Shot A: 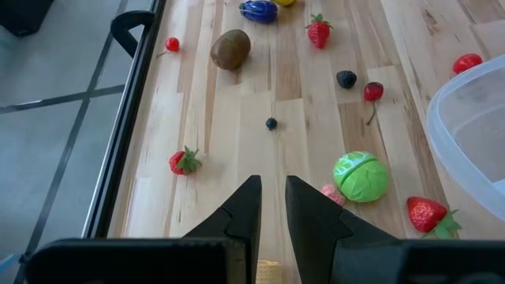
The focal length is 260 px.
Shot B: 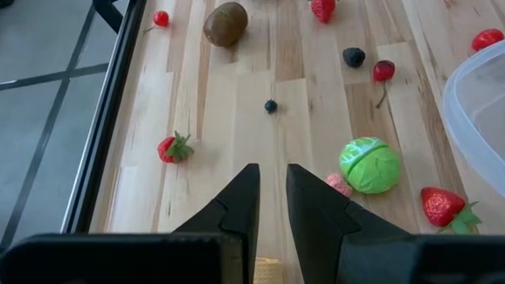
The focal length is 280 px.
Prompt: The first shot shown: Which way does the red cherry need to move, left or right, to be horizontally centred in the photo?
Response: Left.

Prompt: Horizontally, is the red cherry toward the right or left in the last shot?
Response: Right.

